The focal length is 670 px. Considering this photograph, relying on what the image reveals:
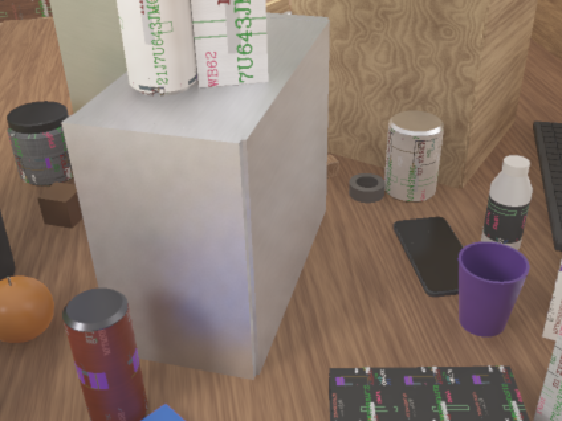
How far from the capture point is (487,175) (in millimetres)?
991

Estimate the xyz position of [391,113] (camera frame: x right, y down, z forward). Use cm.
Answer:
(16.0, -14.0, 96.3)

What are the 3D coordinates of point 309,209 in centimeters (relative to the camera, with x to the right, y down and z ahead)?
(3.4, -0.1, 80.7)

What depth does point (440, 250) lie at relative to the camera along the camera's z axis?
0.82 metres

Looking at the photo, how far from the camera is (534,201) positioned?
3.042 feet

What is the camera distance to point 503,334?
2.326ft

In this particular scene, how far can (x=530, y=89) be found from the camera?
1.26 meters

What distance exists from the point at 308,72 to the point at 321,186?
0.20 metres

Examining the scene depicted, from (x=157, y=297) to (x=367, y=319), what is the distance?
9.30 inches

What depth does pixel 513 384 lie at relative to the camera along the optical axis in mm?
607

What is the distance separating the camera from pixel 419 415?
58.1 centimetres

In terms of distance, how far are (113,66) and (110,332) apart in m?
0.53

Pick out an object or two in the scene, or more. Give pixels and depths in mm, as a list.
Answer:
- bottle (508, 203): 790 mm
- phone (431, 253): 819 mm

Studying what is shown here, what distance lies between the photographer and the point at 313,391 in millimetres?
650
